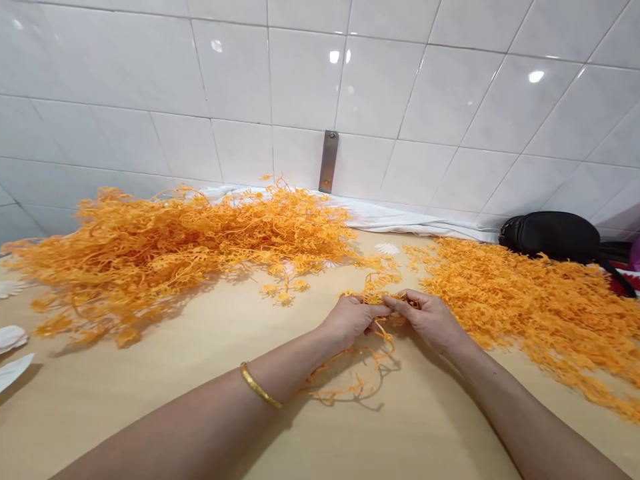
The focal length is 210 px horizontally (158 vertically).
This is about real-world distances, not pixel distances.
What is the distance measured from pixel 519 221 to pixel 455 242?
0.593ft

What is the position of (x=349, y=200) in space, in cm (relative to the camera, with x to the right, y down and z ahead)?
(8.5, -14.8, 58.2)

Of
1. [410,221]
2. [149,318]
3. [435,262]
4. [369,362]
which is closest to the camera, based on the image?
[369,362]

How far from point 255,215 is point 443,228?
1.600ft

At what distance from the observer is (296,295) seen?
348mm

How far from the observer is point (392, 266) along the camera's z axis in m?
0.435

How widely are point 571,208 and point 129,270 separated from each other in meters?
1.005

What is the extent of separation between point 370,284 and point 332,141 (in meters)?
0.458

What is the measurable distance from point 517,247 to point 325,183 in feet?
1.808

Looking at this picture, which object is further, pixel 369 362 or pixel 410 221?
pixel 410 221

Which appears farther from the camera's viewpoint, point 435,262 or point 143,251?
point 435,262

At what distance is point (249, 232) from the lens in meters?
0.439

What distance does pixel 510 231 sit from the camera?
1.682 feet

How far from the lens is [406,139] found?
1.566 feet

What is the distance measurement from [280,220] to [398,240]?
1.064ft

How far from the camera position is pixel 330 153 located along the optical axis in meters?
0.526

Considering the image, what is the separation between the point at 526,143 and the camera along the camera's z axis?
43.9cm

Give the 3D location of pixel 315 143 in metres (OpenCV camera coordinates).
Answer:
(-0.010, -0.311, 0.510)

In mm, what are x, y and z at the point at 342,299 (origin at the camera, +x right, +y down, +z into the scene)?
(32, 106, 281)

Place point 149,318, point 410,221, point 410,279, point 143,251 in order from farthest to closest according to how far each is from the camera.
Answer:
point 410,221
point 410,279
point 143,251
point 149,318

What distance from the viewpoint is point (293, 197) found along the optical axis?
0.450 metres

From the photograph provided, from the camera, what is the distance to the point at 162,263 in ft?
1.030

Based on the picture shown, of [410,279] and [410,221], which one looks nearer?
[410,279]
